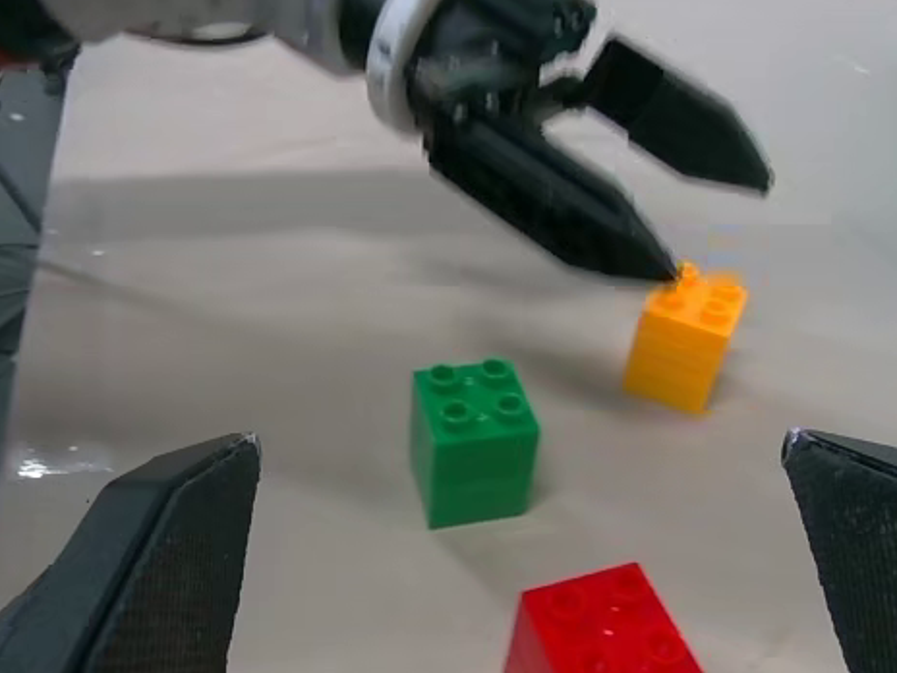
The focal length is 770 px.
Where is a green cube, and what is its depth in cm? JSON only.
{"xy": [476, 439], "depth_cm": 20.5}
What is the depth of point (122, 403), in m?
0.254
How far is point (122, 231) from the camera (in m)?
0.330
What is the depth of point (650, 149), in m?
0.273
